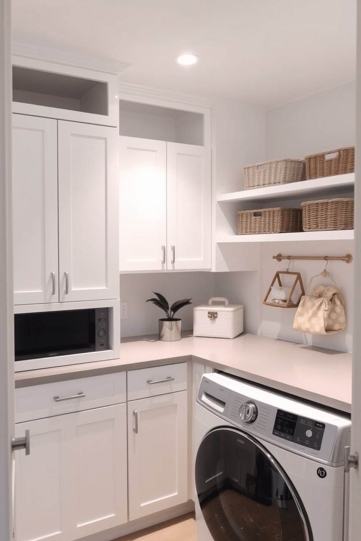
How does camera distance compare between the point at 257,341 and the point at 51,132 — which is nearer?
the point at 51,132

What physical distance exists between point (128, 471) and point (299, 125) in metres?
2.17

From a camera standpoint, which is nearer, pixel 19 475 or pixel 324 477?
pixel 324 477

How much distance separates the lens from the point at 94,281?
2334mm

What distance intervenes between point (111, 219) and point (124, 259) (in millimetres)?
296

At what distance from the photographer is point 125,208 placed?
260 cm

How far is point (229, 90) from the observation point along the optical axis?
2682 mm

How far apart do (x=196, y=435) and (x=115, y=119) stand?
1587 mm

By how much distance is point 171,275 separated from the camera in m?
3.17

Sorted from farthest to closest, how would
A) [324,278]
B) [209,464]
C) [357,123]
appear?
[324,278]
[209,464]
[357,123]

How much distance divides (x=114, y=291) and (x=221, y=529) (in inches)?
46.8

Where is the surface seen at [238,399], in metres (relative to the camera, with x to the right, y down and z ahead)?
(0.24, 0.53, 1.94)

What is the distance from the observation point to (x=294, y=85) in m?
2.60

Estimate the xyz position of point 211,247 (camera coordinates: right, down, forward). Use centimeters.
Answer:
(19, -14, 291)

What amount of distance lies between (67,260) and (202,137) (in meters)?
1.21

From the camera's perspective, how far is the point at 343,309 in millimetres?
2504

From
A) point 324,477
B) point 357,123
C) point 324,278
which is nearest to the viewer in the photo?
point 357,123

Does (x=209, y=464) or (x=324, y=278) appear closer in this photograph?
(x=209, y=464)

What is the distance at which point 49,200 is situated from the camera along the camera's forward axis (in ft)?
7.20

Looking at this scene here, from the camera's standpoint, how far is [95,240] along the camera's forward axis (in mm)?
2334

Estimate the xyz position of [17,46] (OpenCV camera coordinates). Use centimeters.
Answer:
(-72, -99, 208)

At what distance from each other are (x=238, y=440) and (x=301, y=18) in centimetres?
169

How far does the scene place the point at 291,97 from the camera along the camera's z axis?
110 inches
